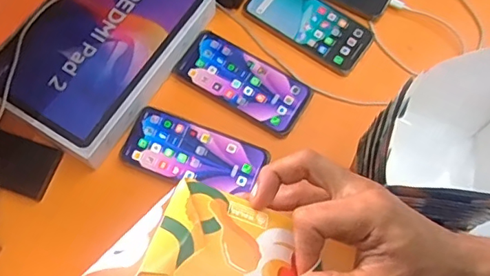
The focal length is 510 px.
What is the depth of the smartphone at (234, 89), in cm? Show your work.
Edges: (189, 48), (300, 115)
Real size across the line of sight ≈ 16.5 cm
Size in the image = √((300 - 189)² + (115 - 48)²) = 130 px
Depth = focal length × real size / size in the image = 510 × 16.5 / 130 = 64.7 cm
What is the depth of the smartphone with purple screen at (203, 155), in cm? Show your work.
Edges: (130, 130), (257, 178)
Real size across the line of sight ≈ 16.2 cm
Size in the image = √((257 - 130)² + (178 - 130)²) = 136 px
Depth = focal length × real size / size in the image = 510 × 16.2 / 136 = 60.8 cm
